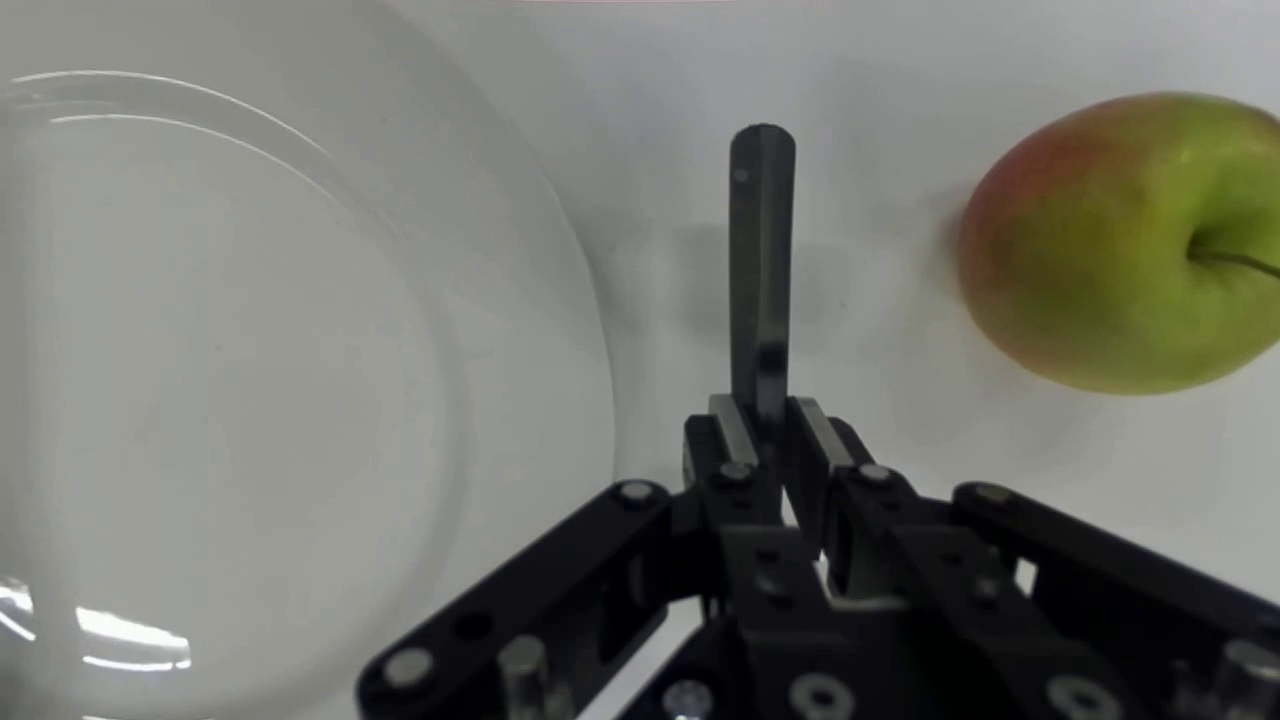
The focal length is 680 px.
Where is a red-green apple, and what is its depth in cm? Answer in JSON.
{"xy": [1111, 250], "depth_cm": 14.0}
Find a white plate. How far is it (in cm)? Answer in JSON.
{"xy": [535, 329], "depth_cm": 17.8}
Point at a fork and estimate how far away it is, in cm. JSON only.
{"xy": [763, 239], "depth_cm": 15.9}
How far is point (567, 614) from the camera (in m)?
0.095
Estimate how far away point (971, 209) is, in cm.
17.8
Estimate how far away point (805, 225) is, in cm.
20.0
